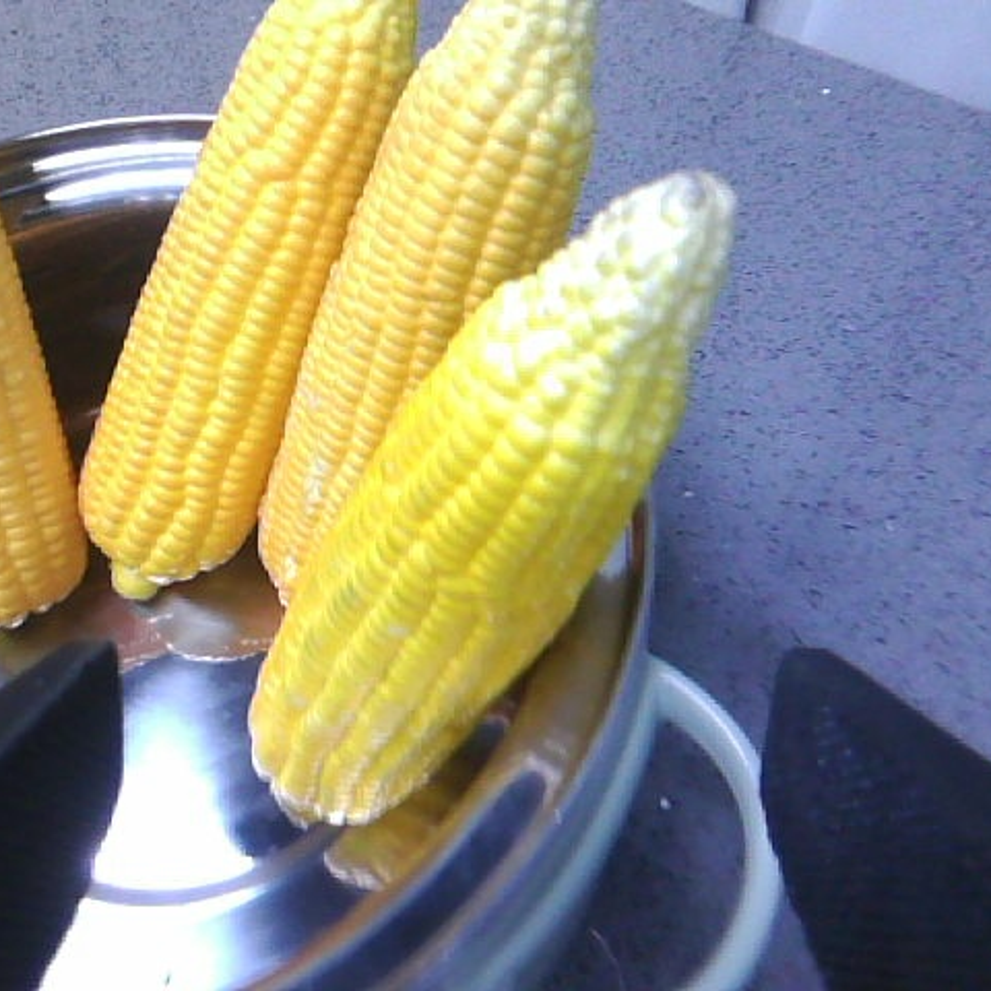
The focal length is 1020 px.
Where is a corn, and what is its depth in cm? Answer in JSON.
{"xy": [506, 475], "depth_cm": 15.8}
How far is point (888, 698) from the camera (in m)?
0.10
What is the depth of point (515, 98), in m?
0.19
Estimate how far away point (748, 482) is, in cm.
37.6
